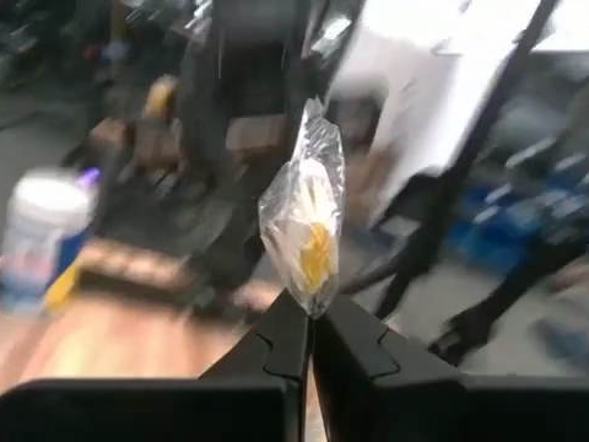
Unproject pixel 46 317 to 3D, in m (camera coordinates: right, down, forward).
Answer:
(-0.398, 0.154, 0.609)

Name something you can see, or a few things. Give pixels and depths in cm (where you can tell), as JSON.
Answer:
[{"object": "package", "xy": [303, 210]}, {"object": "wrapped toothbrush", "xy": [306, 295], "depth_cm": 9.1}]

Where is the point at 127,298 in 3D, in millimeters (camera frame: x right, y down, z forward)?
(-319, 148, 737)

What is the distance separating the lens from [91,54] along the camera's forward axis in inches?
155.75

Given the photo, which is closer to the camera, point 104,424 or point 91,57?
point 104,424

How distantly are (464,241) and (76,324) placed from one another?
437.5 cm

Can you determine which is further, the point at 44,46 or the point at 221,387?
the point at 44,46

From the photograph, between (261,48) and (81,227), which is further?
(81,227)

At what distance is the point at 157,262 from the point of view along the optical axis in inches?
36.08

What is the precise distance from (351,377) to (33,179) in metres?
0.647

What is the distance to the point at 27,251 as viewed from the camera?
55.4 centimetres

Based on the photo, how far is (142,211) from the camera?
274.3 centimetres

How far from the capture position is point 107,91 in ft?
13.309

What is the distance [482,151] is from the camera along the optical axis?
77.8 cm

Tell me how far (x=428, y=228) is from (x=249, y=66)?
24.80 inches

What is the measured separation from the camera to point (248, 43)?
0.854 feet

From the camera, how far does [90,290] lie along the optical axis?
722 millimetres

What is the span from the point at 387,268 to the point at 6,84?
4.672m
